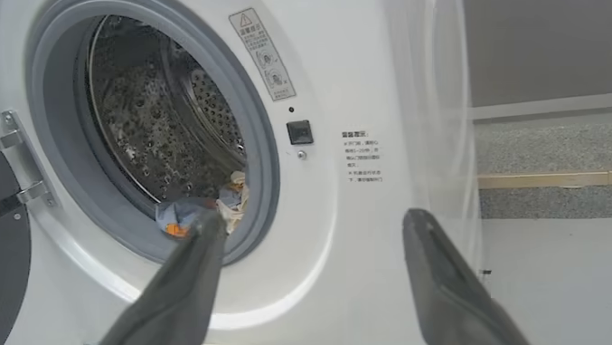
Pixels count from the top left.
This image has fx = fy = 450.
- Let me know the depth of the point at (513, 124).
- 122.2 cm
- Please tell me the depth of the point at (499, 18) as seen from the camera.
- 114.7 cm
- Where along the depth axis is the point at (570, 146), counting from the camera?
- 104.1 cm
